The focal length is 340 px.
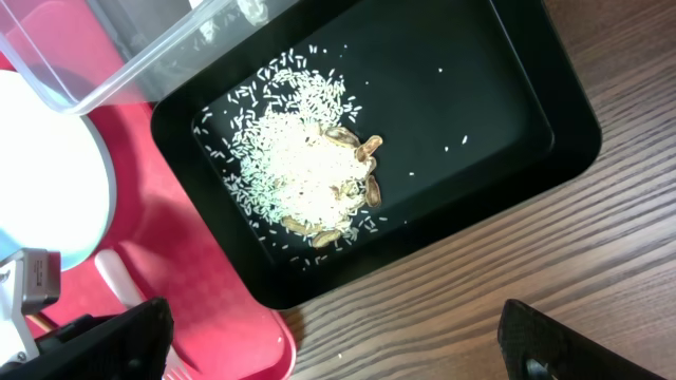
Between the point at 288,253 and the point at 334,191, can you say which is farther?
the point at 288,253

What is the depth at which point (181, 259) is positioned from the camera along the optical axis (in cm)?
31.9

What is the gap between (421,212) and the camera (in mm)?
274

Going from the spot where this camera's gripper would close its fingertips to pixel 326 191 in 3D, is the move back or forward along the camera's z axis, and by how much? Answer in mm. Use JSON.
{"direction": "forward", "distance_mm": 180}

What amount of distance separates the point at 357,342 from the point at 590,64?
0.287m

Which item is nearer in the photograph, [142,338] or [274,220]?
[142,338]

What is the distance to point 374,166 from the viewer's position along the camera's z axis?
269 millimetres

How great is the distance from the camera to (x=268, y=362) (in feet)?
1.080

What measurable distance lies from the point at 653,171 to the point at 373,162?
0.661ft

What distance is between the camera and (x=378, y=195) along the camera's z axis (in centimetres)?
27.4

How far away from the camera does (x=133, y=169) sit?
30.6cm

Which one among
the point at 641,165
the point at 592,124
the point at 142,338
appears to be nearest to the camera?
the point at 142,338

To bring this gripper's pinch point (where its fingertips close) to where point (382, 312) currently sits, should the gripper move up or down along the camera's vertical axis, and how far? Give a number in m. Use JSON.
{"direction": "down", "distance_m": 0.075}

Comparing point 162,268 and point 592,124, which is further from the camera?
point 162,268

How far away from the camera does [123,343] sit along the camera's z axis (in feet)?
0.242

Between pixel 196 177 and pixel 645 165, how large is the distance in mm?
337

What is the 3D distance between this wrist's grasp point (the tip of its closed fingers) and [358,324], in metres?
0.232

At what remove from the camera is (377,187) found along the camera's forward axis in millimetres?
273

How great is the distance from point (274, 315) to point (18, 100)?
0.298 m

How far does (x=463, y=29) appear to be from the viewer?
0.796 feet

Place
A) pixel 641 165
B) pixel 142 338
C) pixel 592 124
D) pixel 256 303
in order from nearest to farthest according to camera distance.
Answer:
pixel 142 338 → pixel 592 124 → pixel 641 165 → pixel 256 303

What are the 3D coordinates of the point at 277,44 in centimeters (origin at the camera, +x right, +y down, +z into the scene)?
(-4.2, -10.5, 24.9)

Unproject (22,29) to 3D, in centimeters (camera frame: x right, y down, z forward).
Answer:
(-18.2, -9.3, 19.9)

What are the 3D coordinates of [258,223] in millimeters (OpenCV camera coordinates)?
(-67, 30, 299)

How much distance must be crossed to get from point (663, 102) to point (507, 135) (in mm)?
103

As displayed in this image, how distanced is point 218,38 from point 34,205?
273 mm

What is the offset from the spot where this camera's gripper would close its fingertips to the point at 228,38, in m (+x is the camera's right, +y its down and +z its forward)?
(-0.067, -0.130, 0.120)
